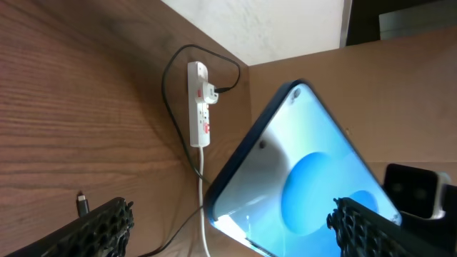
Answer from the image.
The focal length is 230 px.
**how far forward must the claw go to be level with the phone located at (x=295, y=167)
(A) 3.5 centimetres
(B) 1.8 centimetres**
B

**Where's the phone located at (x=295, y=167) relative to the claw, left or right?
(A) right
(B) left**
A

